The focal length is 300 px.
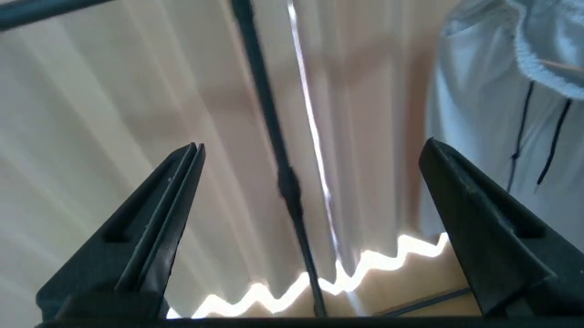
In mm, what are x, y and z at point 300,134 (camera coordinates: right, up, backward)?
(29, 67, -708)

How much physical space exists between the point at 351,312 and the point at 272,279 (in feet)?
0.97

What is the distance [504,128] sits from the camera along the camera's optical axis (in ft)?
2.64

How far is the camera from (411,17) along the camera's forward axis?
59.6 cm

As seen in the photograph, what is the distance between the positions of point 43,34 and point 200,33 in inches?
9.99

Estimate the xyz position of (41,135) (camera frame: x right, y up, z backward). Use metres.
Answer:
(-0.500, 0.055, -0.596)

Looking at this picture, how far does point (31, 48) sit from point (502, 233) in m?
0.69

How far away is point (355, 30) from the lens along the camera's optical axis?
1.939 feet

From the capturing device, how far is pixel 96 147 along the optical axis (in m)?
0.64

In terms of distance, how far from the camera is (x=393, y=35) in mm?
611

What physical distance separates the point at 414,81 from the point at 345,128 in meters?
0.19

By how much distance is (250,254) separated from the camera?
0.97 m

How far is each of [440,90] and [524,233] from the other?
671 millimetres

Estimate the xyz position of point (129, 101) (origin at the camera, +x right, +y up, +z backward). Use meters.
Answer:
(-0.317, 0.121, -0.588)

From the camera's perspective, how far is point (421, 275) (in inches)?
40.96

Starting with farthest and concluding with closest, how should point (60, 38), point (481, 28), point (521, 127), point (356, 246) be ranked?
point (356, 246), point (521, 127), point (481, 28), point (60, 38)

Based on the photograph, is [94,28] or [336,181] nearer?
[94,28]

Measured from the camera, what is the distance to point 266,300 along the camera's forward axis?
1111 mm

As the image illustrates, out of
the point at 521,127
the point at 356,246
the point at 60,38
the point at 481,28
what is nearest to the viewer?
the point at 60,38

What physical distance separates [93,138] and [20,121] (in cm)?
12.3

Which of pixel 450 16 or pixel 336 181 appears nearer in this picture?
pixel 450 16

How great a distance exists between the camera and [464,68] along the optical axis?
67.9cm

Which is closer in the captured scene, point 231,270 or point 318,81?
point 318,81
